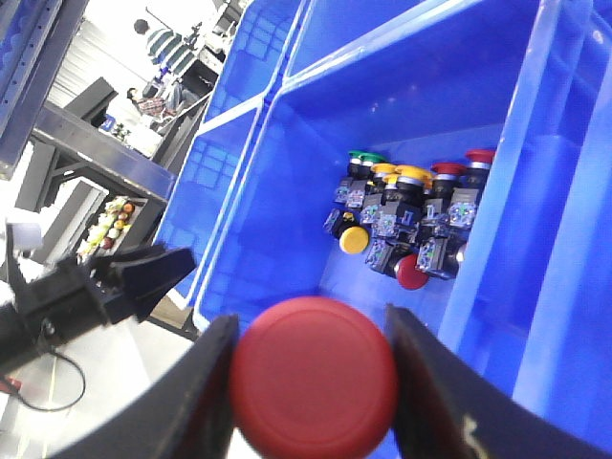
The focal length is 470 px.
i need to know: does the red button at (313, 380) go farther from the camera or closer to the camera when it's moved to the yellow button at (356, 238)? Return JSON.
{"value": "farther"}
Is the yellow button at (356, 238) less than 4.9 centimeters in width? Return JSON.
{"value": true}
